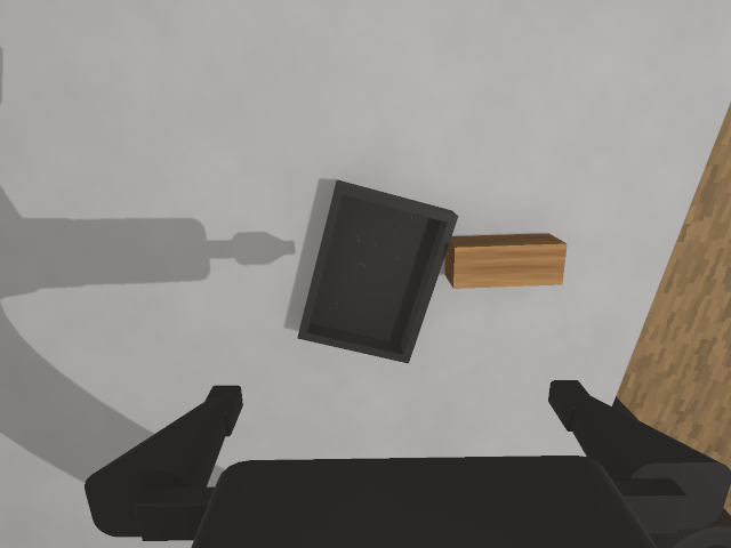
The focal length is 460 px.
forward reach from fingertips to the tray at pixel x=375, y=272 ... 8 inches
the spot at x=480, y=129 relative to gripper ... right: 3 inches, up: 3 inches, forward: 8 inches
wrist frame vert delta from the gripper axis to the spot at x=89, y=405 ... down: 5 inches
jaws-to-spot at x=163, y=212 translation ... left: 6 inches, up: 1 inch, forward: 8 inches
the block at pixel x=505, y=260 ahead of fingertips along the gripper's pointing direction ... 7 inches
